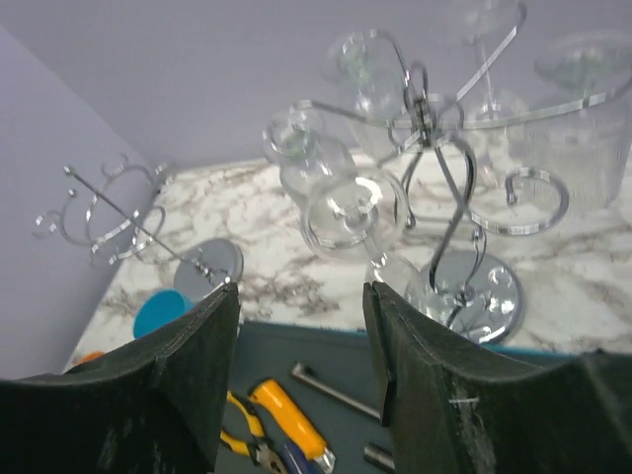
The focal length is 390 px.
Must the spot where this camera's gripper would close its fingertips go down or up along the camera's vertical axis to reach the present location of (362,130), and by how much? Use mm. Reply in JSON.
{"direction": "up", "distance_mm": 108}

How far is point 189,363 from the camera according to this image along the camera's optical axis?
0.094 metres

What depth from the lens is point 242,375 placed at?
553 millimetres

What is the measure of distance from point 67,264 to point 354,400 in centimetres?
69.9

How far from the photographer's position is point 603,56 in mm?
237

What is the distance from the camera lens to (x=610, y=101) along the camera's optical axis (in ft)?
0.746

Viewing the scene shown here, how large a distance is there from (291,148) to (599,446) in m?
0.298

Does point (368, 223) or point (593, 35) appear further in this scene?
point (593, 35)

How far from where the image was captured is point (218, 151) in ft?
2.979

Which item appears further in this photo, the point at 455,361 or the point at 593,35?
the point at 593,35

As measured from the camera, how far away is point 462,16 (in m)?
0.316

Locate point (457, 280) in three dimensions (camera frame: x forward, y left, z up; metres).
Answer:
(0.534, -0.192, -0.057)

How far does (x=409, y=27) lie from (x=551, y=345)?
46.9 centimetres

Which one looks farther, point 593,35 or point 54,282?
point 54,282

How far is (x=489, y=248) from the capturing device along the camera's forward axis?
0.562 meters

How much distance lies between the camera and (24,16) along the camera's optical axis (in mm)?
701

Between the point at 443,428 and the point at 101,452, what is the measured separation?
5.5 centimetres

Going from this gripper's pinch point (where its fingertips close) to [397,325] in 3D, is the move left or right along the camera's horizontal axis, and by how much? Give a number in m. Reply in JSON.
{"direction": "right", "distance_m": 0.026}

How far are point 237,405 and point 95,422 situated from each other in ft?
1.686

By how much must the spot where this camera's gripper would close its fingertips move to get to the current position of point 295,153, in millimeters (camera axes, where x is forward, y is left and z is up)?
(162, 13, 89)

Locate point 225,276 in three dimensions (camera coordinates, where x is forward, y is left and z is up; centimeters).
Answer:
(70.8, 17.1, -6.6)

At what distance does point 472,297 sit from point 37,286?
81.1cm

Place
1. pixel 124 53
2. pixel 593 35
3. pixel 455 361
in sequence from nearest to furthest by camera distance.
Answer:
pixel 455 361 → pixel 593 35 → pixel 124 53

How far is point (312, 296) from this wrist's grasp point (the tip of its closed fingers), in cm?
48.9

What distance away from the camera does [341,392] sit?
467 millimetres

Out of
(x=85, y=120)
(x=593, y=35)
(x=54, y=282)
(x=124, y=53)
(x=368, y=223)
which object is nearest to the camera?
(x=368, y=223)

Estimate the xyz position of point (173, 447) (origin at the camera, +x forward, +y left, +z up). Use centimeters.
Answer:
(8.4, 3.2, -4.6)
